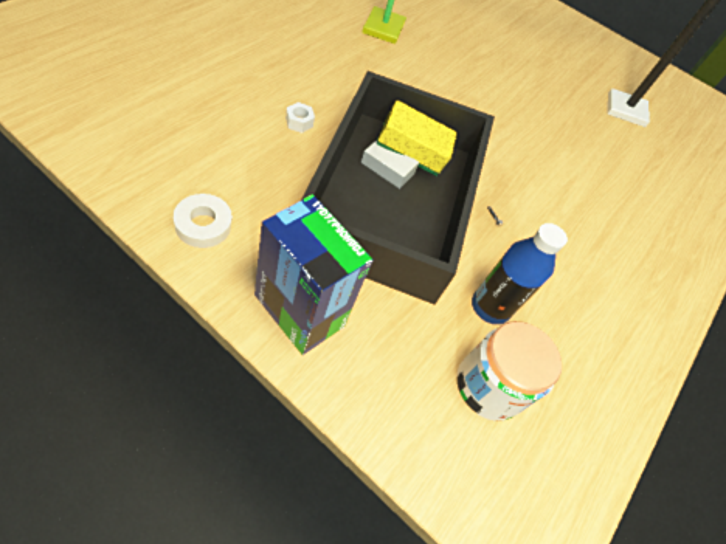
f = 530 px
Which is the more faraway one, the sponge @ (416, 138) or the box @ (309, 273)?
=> The sponge
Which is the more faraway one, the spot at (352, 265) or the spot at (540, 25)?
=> The spot at (540, 25)
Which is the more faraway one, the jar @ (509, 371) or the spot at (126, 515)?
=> The spot at (126, 515)
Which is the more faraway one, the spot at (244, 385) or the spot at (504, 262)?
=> The spot at (244, 385)
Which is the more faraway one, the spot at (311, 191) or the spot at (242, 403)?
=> The spot at (242, 403)
